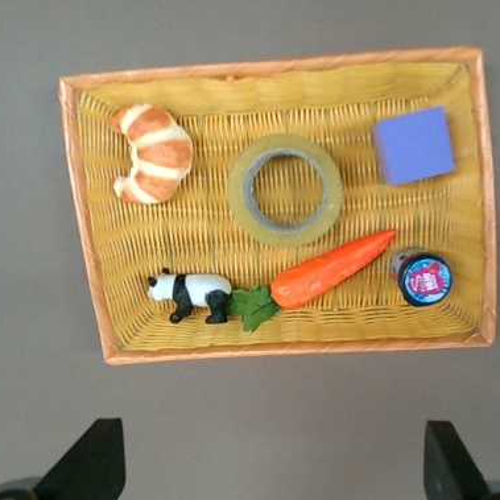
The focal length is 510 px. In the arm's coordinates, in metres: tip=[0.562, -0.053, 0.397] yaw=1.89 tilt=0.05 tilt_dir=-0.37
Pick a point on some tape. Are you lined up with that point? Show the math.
Tape: at (282, 235)
Spot straight below the gripper: (308, 272)
Offset right in the image ~ -0.024 m
Offset up in the image ~ 0.039 m
Image right, in the arm's axes = (cos(yaw), sin(yaw)) = (cos(1.89), sin(1.89)) = (-0.314, 0.949)
Image up, in the arm's axes = (-sin(yaw), cos(yaw)) = (-0.949, -0.314)
Move = offset right * image right + offset up * image up = -0.024 * (-0.314, 0.949) + 0.039 * (-0.949, -0.314) = (-0.029, -0.035) m
Target = tip + move = (0.562, -0.053) + (-0.029, -0.035) = (0.533, -0.088) m
Length of the move = sqrt((-0.029)**2 + (-0.035)**2) = 0.045 m
Lined up (within 0.02 m)? 0.045 >= 0.02, so no
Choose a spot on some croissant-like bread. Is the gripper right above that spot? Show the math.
Croissant-like bread: at (162, 145)
Spot straight below the gripper: (308, 272)
Offset right in the image ~ -0.138 m
Offset up in the image ~ 0.129 m
Image right, in the arm's axes = (cos(yaw), sin(yaw)) = (cos(1.89), sin(1.89)) = (-0.314, 0.949)
Image up, in the arm's axes = (-sin(yaw), cos(yaw)) = (-0.949, -0.314)
Move = offset right * image right + offset up * image up = -0.138 * (-0.314, 0.949) + 0.129 * (-0.949, -0.314) = (-0.079, -0.171) m
Target = tip + move = (0.562, -0.053) + (-0.079, -0.171) = (0.483, -0.224) m
Length of the move = sqrt((-0.079)**2 + (-0.171)**2) = 0.188 m
Lined up (within 0.02 m)? 0.188 >= 0.02, so no
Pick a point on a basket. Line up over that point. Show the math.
Basket: at (323, 99)
Spot straight below the gripper: (308, 272)
Offset right in the image ~ 0.019 m
Offset up in the image ~ 0.174 m
Image right, in the arm's axes = (cos(yaw), sin(yaw)) = (cos(1.89), sin(1.89)) = (-0.314, 0.949)
Image up, in the arm's axes = (-sin(yaw), cos(yaw)) = (-0.949, -0.314)
Move = offset right * image right + offset up * image up = 0.019 * (-0.314, 0.949) + 0.174 * (-0.949, -0.314) = (-0.171, -0.037) m
Target = tip + move = (0.562, -0.053) + (-0.171, -0.037) = (0.391, -0.090) m
Length of the move = sqrt((-0.171)**2 + (-0.037)**2) = 0.175 m
Already lined up (within 0.02 m)? 0.175 >= 0.02, so no
